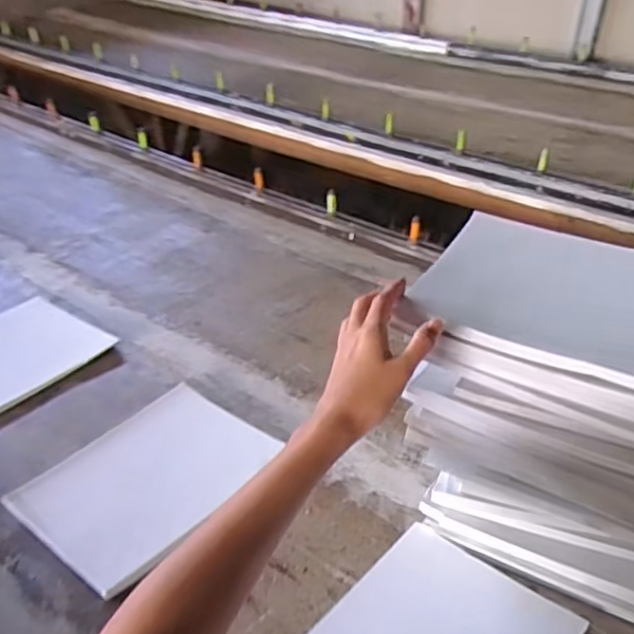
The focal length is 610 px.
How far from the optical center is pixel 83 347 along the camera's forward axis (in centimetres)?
92.1

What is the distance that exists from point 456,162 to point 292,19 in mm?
1561

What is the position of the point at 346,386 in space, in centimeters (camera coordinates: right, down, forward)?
(2.1, 5.2, 42.8)

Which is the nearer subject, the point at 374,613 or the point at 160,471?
the point at 374,613

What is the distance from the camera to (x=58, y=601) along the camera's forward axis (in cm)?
57.0

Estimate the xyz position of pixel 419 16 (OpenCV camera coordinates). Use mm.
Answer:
(400, -1104, 2727)

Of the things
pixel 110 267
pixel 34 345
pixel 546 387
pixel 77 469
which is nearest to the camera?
pixel 546 387

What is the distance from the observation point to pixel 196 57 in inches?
80.71

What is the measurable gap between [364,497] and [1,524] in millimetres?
413

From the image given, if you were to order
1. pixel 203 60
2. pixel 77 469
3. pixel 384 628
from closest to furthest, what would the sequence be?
pixel 384 628
pixel 77 469
pixel 203 60

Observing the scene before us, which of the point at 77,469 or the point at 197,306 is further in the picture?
the point at 197,306

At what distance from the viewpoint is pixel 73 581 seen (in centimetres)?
59.2

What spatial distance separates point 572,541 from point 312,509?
27.4 centimetres

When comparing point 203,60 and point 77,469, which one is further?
point 203,60

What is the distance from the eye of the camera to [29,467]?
2.459ft

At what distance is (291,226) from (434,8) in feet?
5.798

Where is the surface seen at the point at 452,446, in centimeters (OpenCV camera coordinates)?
(12.0, 11.8, 53.3)

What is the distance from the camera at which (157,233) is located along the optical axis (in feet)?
4.286

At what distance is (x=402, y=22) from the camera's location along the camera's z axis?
2727 mm

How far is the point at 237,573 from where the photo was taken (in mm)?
341

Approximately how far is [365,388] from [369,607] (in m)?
0.255

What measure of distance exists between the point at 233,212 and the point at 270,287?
32.9 cm

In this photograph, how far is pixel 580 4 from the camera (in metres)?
2.293
